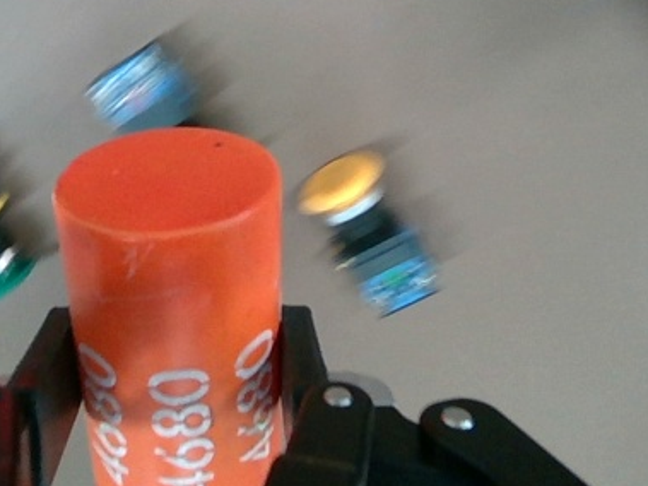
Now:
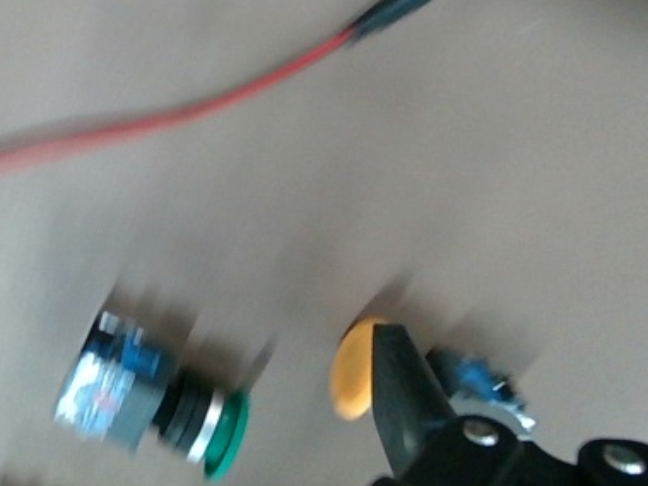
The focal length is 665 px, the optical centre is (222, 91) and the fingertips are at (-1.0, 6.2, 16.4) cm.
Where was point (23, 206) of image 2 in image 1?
out of view
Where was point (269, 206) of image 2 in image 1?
[339, 25]
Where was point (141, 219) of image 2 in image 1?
out of view
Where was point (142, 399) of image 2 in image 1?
[164, 115]
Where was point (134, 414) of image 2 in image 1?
[150, 123]
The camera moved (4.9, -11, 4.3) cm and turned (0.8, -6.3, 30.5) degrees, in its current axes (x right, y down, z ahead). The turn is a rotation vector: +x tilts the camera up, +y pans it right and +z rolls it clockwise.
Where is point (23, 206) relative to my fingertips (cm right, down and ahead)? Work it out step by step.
Same point in image 1: out of view, so can't triangulate
Depth by eye ≈ 27.8 cm
Right of the camera = (x - centre x) * depth / focal length = (23 - 222) * 27.8 / 665 = -8.3 cm
Down from the camera = (y - centre y) * depth / focal length = (206 - 91) * 27.8 / 665 = 4.8 cm
From the fingertips = (right, down, depth) - fingertips = (-8.3, 4.8, 27.8) - (-1.0, 6.2, 16.4) = (-7.3, -1.4, 11.4) cm
Would the fingertips close on that exact spot? no
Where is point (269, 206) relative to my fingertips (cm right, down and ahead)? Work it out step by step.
Same point in image 1: (339, 25)
Lens distortion: small
Corrected for the turn = (339, 25) rotated by (-0.8, 6.3, -30.5) degrees = (364, -38)
Disparity in y = -38 - 206 = -244 px
Pixels from centre = -38 - 91 = -129 px
Depth = (focal length * move down - pixels from centre * move ahead) / disparity = (665 * (-11) - (-129) * 4.3) / (-244) = (-7315 - (-554.7)) / (-244) = -6760.3 / (-244) = 27.7 cm
Right of the camera = (x - centre x) * depth / focal length = (269 - 222) * 27.7 / 665 = 2.0 cm
Down from the camera = (y - centre y) * depth / focal length = (206 - 91) * 27.7 / 665 = 4.8 cm
From the fingertips = (right, down, depth) - fingertips = (2.0, 4.8, 27.7) - (-1.0, 6.2, 16.4) = (3.0, -1.4, 11.3) cm
Would the fingertips close on that exact spot? no
